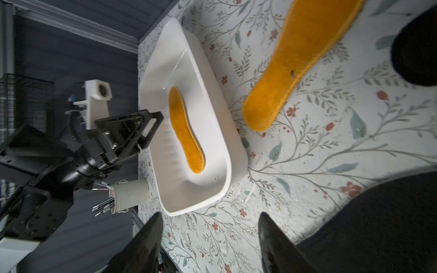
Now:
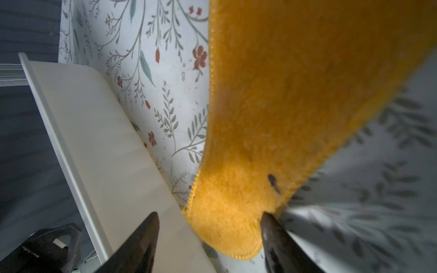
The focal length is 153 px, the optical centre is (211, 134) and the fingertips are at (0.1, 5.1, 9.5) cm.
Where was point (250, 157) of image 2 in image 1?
[286, 65]
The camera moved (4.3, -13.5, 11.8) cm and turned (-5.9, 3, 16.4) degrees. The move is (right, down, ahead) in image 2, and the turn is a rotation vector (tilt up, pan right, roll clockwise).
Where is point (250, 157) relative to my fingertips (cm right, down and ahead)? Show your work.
In image 1: (286, 65)
Lens distortion: small, but non-square pixels can throw off triangulation
Depth by eye ≈ 8.8 cm
Right of the camera = (x − centre x) × depth ÷ focal length = (250 − 211) × 8.8 ÷ 153 = 2.2 cm
Down from the camera = (y − centre y) × depth ÷ focal length = (157 − 134) × 8.8 ÷ 153 = 1.3 cm
Offset = (right, down, depth) − fingertips = (2.2, 1.3, 8.8) − (0.1, 5.1, 9.5) = (2.1, -3.8, -0.7) cm
Would closing now pinch that exact spot? no
